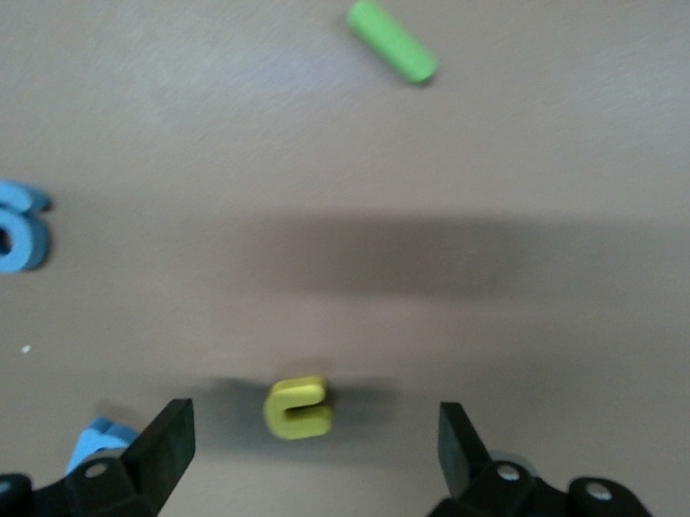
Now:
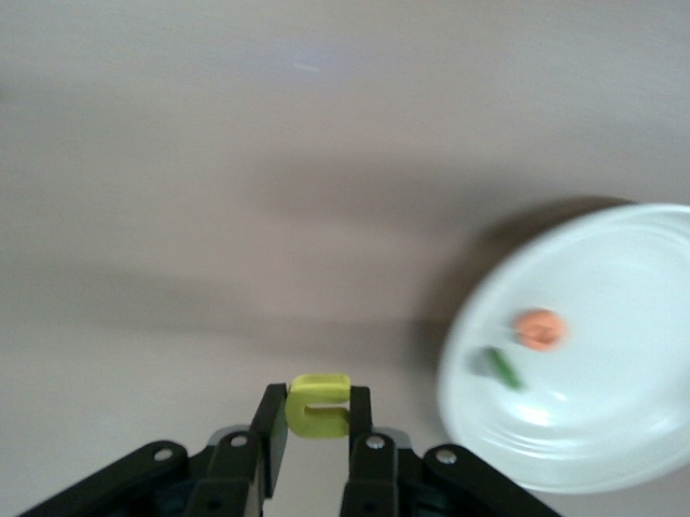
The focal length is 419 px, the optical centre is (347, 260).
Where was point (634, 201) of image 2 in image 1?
out of view
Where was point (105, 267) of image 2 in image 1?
[537, 305]
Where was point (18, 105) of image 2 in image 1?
[472, 83]
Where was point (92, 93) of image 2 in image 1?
[571, 55]
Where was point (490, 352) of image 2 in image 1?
out of view
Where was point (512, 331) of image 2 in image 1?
out of view
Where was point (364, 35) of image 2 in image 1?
out of view
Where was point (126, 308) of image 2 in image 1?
[553, 363]
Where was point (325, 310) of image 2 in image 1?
out of view
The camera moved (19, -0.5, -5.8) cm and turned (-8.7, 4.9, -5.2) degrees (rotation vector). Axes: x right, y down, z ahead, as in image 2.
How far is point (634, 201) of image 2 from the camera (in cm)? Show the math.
In image 1: out of view, so can't triangulate
Depth by eye ~ 22.8 cm
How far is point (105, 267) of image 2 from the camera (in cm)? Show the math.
In image 1: (537, 305)
Lens distortion: small
With the camera's turn undone = (537, 305) rotated by (8.7, -4.9, 5.2) degrees = (492, 256)
Disparity in x = 492 - 105 = 387 px
Pixels from centre = 492 - 347 = 145 px
Depth = (focal length * move right - pixels from centre * move ahead) / disparity = (419 * 19 - 145 * (-5.8)) / 387 = (7961 - (-841)) / 387 = 8802 / 387 = 22.7 cm
